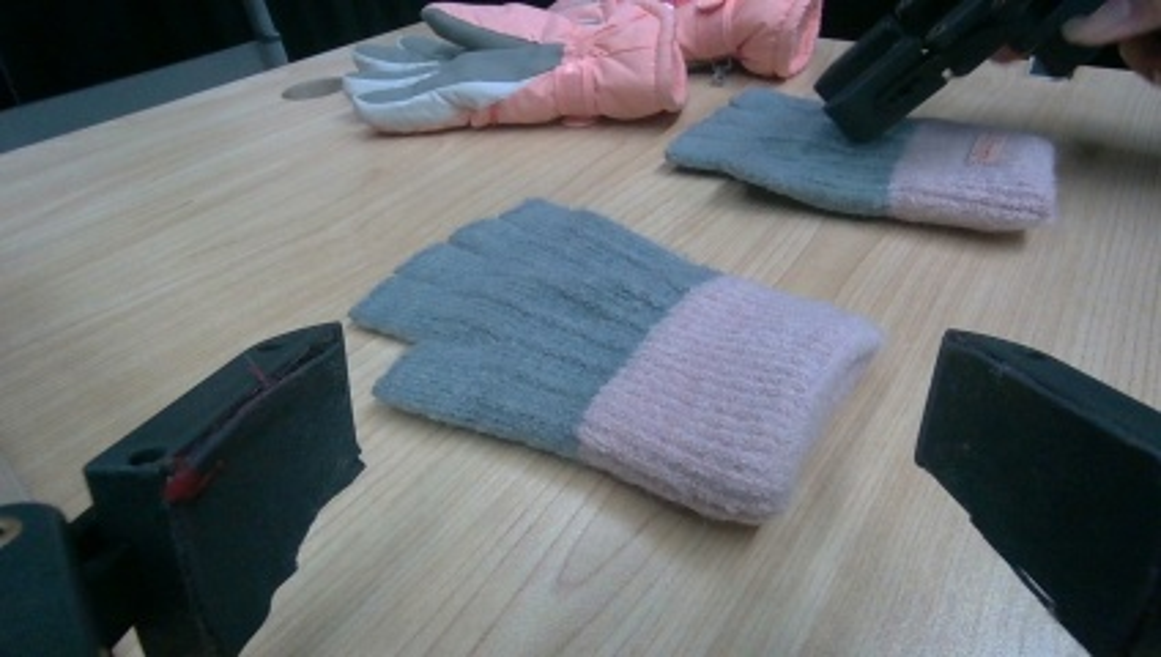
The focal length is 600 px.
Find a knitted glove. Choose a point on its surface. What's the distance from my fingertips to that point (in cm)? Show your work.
Where the fingertips would meet: at (631, 368), depth ≈ 11.4 cm
Knitted glove: at (948, 173), depth ≈ 23.3 cm
Forward = object depth - fingertip depth = 23.3 - 11.4 = 11.9 cm
Right of the fingertips ≈ 13.6 cm
Down from the fingertips ≈ -6.9 cm
Straight-line distance = √(forward² + right² + down²) = √(11.9² + 13.6² + (-6.9)²) = 19.3 cm
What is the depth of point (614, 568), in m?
0.134
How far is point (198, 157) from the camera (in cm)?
34.9
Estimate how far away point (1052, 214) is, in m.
0.213
